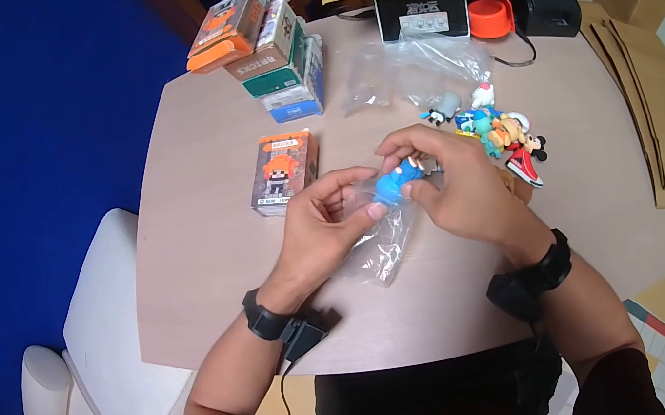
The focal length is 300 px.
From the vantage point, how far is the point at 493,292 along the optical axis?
9.85 inches

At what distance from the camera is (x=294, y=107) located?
0.442m

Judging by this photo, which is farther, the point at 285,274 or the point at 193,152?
the point at 193,152

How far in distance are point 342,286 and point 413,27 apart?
410 mm

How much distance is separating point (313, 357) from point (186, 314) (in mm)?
256

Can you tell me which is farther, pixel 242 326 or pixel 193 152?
pixel 193 152

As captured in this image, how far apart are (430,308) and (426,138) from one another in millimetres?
208

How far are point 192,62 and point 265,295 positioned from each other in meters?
0.289

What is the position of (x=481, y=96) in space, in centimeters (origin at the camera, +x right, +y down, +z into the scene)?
(20.4, -15.6, 36.0)

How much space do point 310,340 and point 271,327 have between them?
0.046 m

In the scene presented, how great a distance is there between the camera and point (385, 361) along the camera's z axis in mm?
329

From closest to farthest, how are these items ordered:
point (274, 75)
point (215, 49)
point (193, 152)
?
point (215, 49)
point (274, 75)
point (193, 152)

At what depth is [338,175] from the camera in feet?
1.041

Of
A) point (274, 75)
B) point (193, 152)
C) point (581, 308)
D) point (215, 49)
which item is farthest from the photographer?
point (193, 152)

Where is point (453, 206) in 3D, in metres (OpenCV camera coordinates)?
(0.100, -0.001, 0.236)

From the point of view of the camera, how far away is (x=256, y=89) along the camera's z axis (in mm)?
400

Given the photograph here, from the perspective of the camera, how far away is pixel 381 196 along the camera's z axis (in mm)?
301

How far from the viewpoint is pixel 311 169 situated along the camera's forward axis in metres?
0.409

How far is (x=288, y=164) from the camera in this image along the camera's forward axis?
1.330ft

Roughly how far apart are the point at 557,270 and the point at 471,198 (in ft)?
0.392

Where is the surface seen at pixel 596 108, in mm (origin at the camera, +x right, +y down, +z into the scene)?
(432, -167, 331)

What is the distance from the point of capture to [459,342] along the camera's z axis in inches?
12.37
